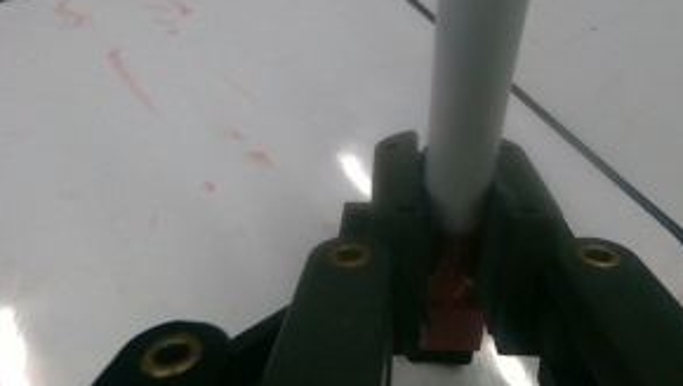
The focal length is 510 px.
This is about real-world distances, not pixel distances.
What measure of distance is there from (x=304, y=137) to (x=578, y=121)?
88mm

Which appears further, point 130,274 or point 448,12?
point 130,274

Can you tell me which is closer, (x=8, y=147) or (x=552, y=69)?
(x=8, y=147)

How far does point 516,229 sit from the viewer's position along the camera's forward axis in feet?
0.242

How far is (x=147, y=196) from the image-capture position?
0.447ft

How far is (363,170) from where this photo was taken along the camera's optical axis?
0.142 m

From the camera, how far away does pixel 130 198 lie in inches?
5.35

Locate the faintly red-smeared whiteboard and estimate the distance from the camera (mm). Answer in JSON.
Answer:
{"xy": [140, 116], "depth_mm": 150}

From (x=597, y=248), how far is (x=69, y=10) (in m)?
0.176

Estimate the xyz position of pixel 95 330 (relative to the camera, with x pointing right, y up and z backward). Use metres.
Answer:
(-0.052, -0.029, -0.118)

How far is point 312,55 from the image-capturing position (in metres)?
0.166

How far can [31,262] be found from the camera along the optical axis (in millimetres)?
126

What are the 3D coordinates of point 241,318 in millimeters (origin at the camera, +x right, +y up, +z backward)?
(-22, -28, -119)

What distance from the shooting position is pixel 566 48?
17.7 cm

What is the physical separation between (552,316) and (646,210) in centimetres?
8.8

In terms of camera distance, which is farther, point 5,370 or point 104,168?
point 104,168

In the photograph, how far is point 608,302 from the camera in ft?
0.195

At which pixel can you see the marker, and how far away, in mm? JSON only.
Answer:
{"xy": [486, 22], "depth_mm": 65}

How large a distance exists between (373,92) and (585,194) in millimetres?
70
